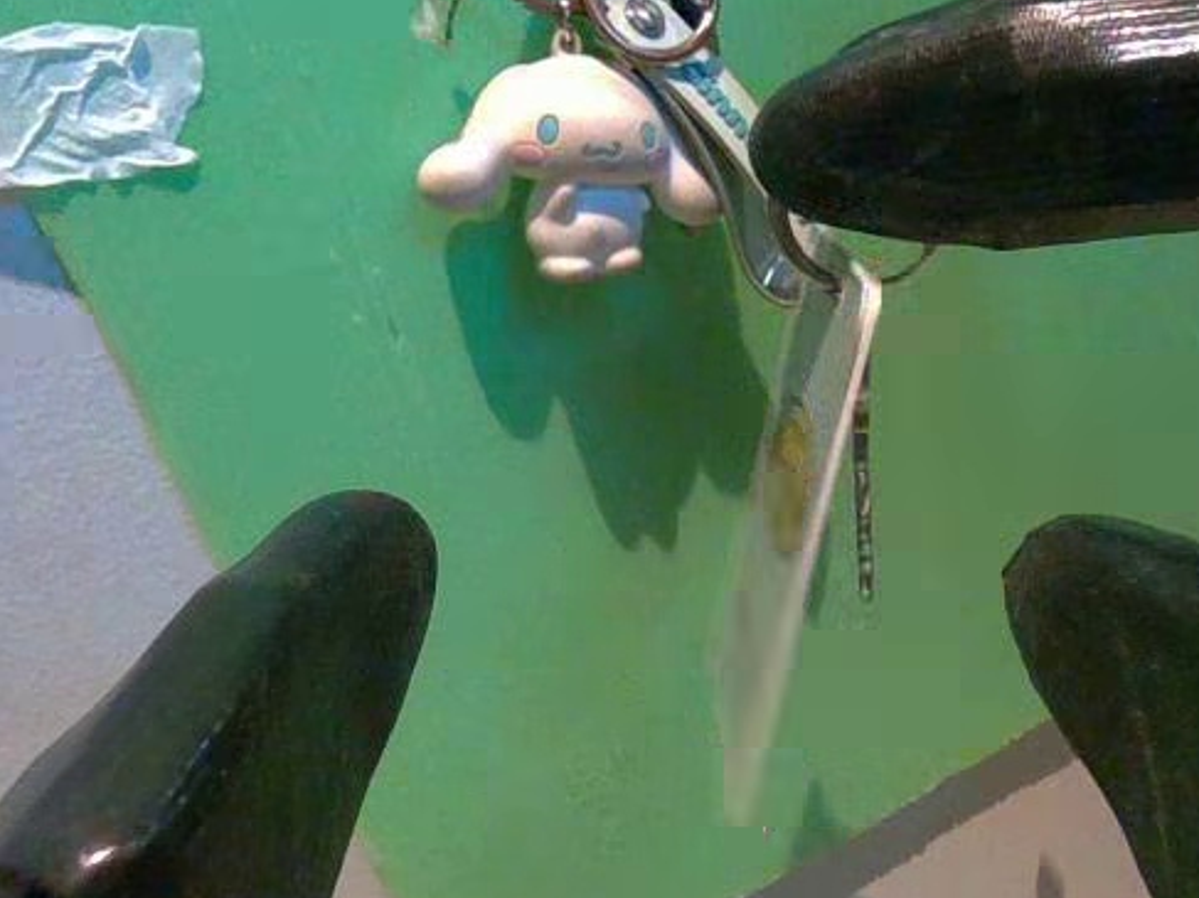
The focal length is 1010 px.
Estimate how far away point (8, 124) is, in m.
0.16
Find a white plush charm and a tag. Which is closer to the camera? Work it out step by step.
White plush charm: pixel (565, 121), depth ≈ 17.5 cm
Tag: pixel (828, 335), depth ≈ 15.1 cm
Comparison: 15.1 < 17.5
Answer: tag
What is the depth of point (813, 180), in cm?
13.4
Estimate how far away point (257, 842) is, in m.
0.07
